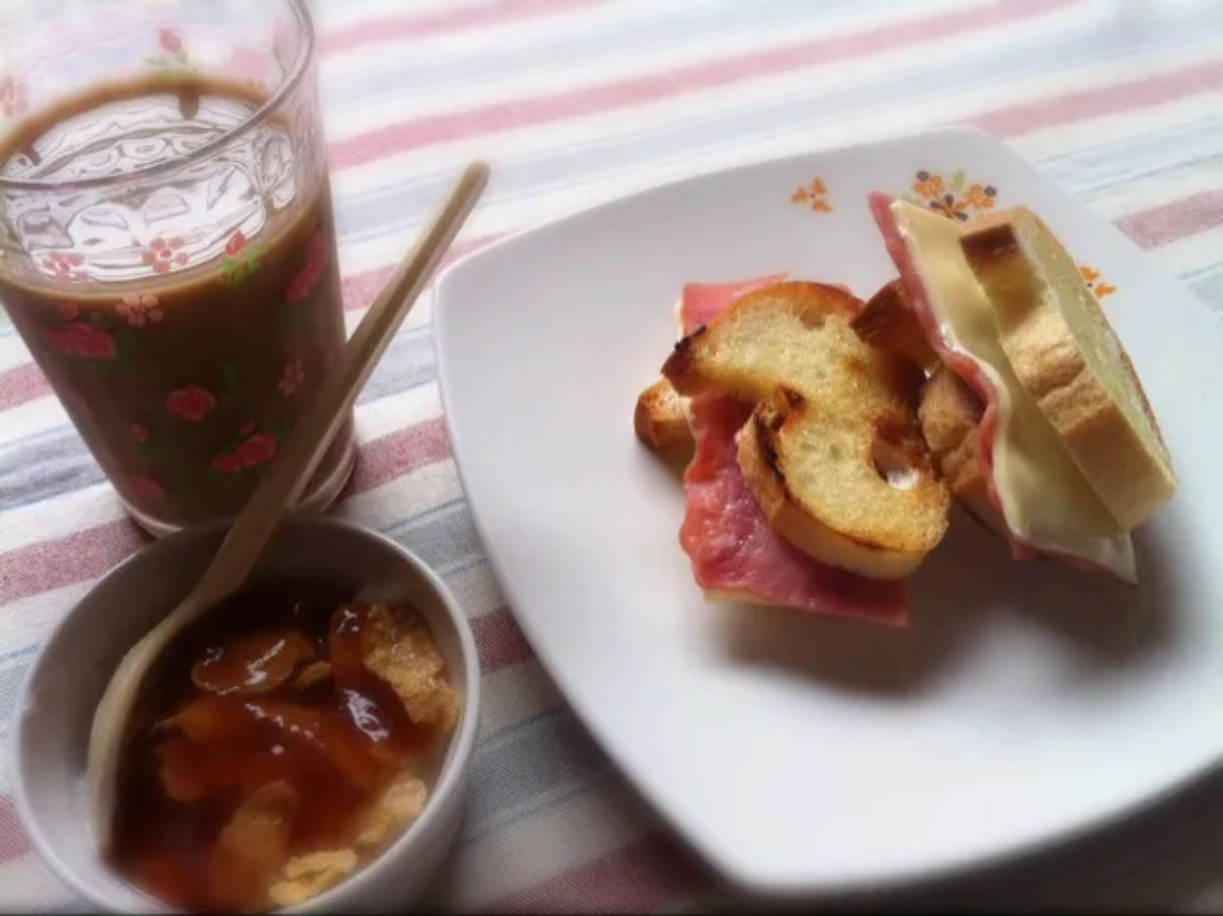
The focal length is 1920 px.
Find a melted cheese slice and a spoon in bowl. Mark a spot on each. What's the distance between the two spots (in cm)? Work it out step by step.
Melted cheese slice: at (1021, 419), depth ≈ 42.8 cm
Spoon in bowl: at (270, 496), depth ≈ 40.1 cm
Gap across the image ≈ 16.4 cm
Depth gap = 42.8 - 40.1 = 2.7 cm
Total distance = sqrt(gap across the image^2 + depth gap^2) = sqrt(16.4^2 + 2.7^2) = 16.6 cm
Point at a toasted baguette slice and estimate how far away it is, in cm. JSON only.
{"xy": [1072, 364], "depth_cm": 42.3}
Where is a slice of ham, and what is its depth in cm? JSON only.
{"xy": [969, 379], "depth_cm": 42.8}
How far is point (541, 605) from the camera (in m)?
0.413
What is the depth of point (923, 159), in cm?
52.5
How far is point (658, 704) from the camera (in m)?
0.402
